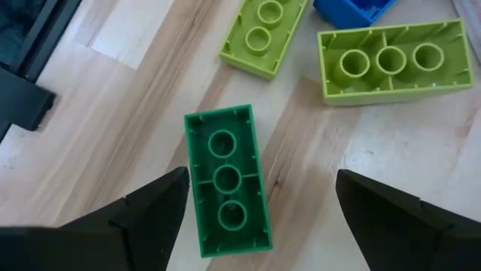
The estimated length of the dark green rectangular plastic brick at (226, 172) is 63 millimeters.
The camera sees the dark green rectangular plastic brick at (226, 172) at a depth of 113 millimeters.
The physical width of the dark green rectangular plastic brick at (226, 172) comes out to 31 millimeters.
